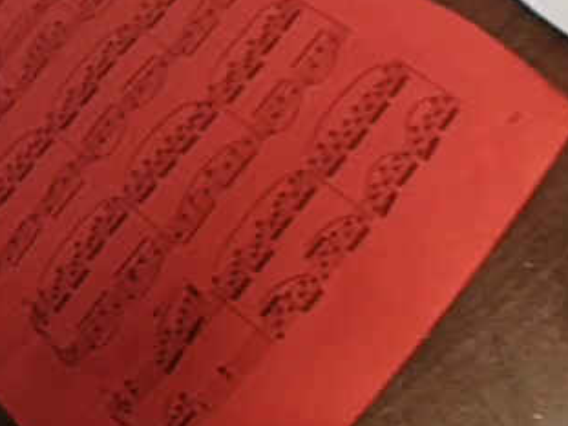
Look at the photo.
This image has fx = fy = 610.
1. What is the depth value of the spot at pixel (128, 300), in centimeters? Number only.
20.1
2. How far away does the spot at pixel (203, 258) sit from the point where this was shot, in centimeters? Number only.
20.0
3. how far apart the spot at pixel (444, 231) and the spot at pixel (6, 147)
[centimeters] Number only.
16.6
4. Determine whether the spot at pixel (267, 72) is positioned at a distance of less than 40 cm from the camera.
Yes.
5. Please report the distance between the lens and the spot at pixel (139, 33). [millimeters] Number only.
225
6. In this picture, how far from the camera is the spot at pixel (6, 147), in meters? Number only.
0.223
